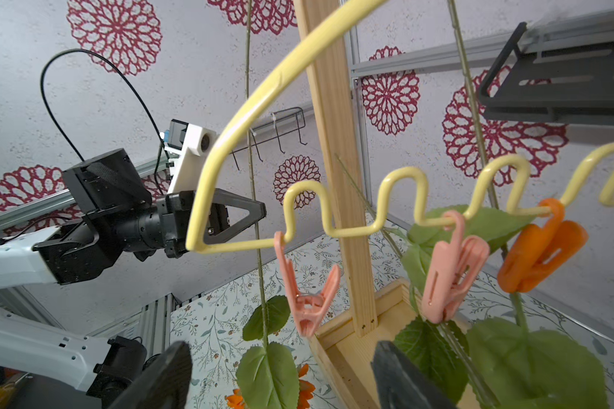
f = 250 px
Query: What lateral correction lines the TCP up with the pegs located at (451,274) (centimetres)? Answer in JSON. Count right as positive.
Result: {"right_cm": 9.8}
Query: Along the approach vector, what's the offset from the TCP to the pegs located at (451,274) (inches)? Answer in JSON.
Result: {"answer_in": 2.1}
